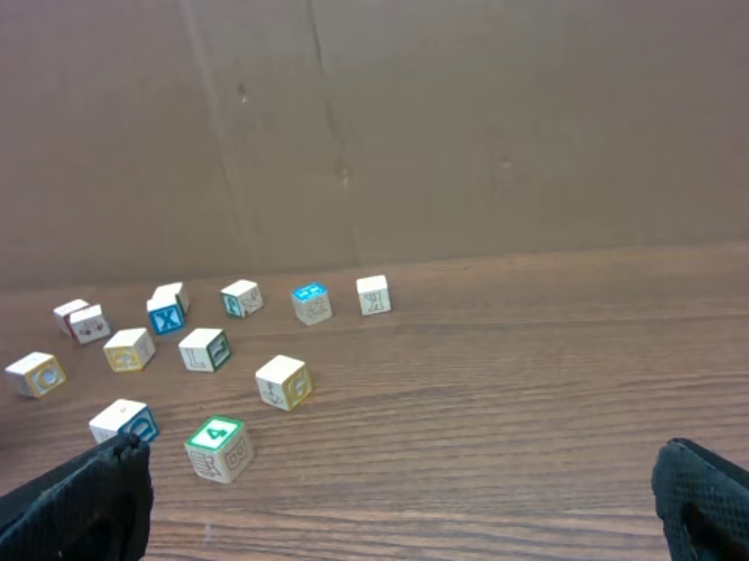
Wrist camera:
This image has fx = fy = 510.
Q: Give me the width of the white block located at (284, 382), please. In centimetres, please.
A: 4.4 cm
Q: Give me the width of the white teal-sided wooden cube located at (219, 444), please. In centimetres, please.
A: 4.6 cm
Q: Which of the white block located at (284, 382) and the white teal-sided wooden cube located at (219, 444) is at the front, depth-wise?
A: the white teal-sided wooden cube
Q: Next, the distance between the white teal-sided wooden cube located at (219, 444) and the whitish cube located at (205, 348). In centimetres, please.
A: 14.5 cm
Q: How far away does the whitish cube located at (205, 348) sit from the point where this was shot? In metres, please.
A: 0.458 m
